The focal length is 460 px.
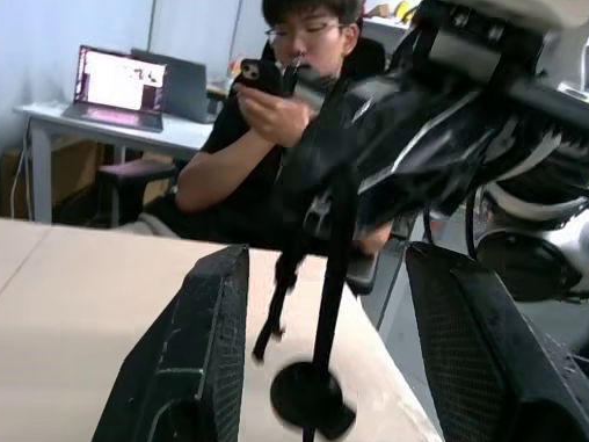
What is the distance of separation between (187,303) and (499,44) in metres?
0.10

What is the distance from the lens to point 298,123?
0.77 m

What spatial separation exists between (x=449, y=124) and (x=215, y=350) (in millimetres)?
73

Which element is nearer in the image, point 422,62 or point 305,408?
point 305,408

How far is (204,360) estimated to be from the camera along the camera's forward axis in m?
0.06

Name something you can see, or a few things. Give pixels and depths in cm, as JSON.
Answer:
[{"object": "seated person", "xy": [293, 117], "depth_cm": 76.5}]

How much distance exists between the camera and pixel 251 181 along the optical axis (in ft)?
3.00

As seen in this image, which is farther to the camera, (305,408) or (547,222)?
(547,222)

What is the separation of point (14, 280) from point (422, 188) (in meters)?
0.47

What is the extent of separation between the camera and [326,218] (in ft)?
0.28

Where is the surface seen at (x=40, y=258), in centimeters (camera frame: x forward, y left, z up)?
(49.9, 28.3, -4.1)

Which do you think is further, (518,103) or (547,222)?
(547,222)

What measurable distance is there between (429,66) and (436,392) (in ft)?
0.28

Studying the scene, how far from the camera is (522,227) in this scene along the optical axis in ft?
1.00

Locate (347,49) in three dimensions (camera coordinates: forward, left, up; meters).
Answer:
(0.900, -0.103, 0.338)

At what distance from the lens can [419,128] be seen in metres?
0.10

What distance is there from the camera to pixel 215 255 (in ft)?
0.33

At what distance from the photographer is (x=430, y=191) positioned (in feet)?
0.32
